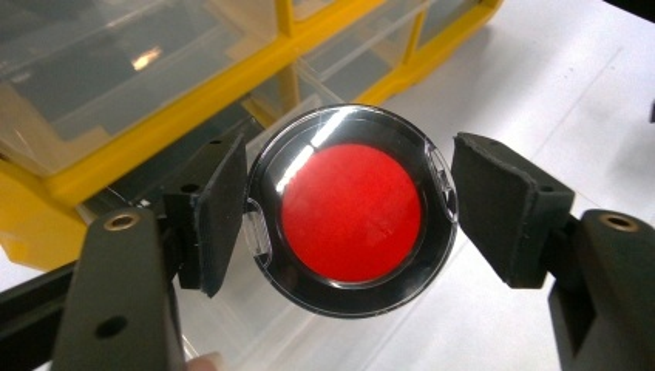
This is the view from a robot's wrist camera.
distance from camera to the spot at pixel column 369, row 339 (centimetres): 21.2
sensor-to-spot at pixel column 458, row 90 distance (centimetres): 31.0
distance from camera to the round case at column 351, row 211 (centimetres): 8.8
the spot at pixel column 51, row 194 compared to the spot at pixel column 502, row 198, nearer: spot at pixel column 502, row 198
camera-to-spot at pixel column 553, row 30 distance (centimetres): 35.2
camera proximity the spot at pixel column 590, row 204 vs the spot at pixel column 305, row 272: spot at pixel column 305, row 272
